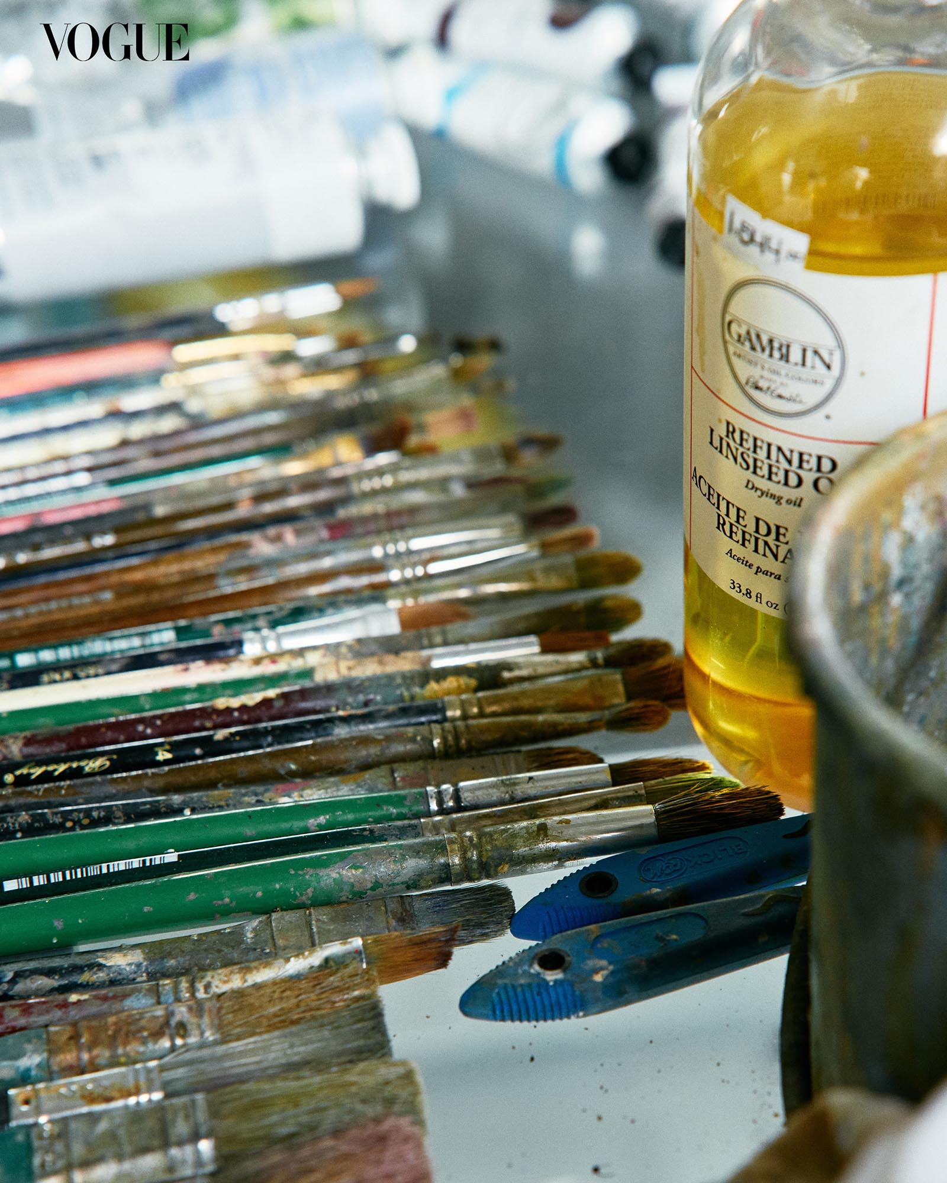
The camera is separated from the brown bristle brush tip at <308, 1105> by 483 mm.
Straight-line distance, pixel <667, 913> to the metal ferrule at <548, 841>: 40 mm.
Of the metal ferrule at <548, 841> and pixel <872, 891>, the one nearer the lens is pixel <872, 891>.
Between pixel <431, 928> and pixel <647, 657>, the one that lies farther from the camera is pixel <647, 657>.
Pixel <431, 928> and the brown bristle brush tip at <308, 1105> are 62 mm apart.
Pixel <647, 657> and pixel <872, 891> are 211 mm apart.
